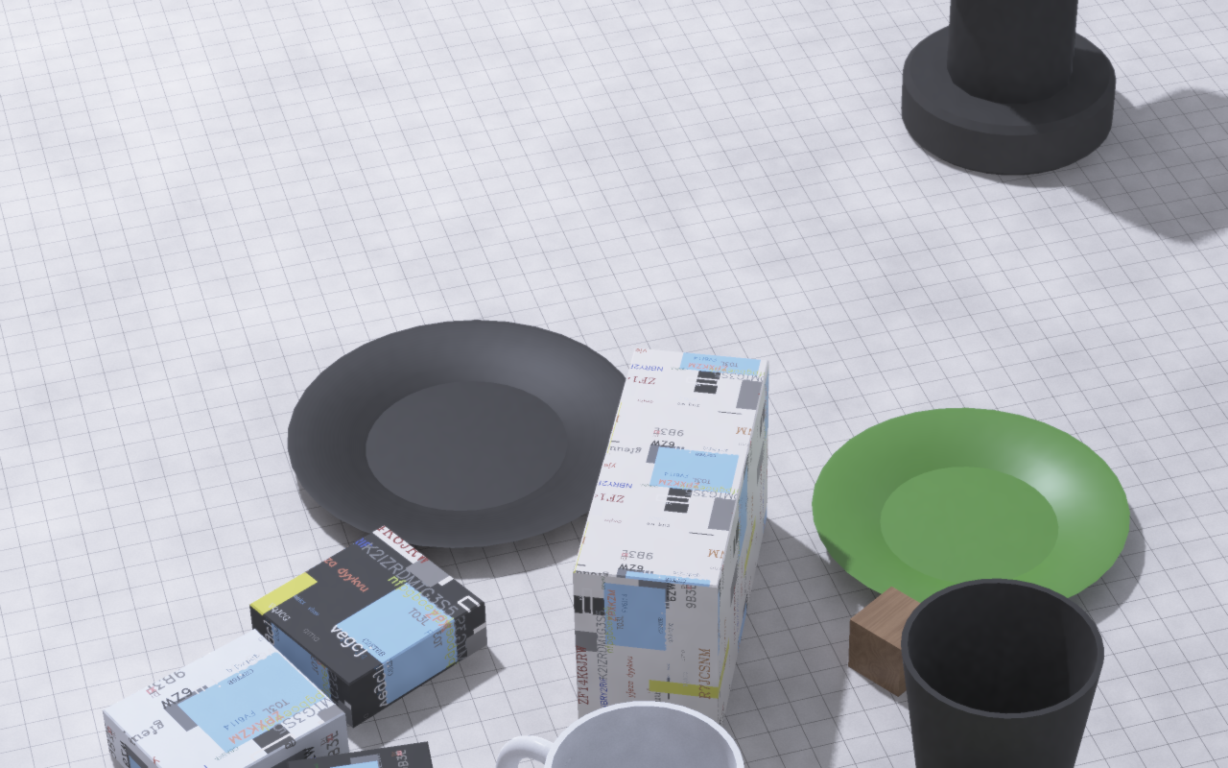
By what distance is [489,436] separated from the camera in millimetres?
1699

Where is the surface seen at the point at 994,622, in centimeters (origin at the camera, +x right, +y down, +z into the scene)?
(17.3, 10.8, 146.0)

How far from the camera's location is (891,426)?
5.518 ft

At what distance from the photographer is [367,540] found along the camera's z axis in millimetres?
1597

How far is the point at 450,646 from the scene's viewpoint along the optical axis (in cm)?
155.9

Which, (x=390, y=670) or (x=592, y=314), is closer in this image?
(x=390, y=670)

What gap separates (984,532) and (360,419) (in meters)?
0.336

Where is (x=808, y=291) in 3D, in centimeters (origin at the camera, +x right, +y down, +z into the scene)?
(10.9, -5.2, 179.8)

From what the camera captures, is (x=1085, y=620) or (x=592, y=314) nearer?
(x=1085, y=620)

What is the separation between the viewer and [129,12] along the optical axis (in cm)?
203.9

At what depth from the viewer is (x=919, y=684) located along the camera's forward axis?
139.9cm

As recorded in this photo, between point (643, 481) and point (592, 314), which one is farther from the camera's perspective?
point (592, 314)

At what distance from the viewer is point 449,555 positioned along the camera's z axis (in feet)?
5.355

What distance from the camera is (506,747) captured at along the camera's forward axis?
55.80 inches

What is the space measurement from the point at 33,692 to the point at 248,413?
22.8 cm

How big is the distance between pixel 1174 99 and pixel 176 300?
61.2 centimetres

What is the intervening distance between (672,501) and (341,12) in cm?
63.7

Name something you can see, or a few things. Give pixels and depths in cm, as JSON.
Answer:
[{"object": "plate", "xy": [969, 504], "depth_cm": 164.8}]
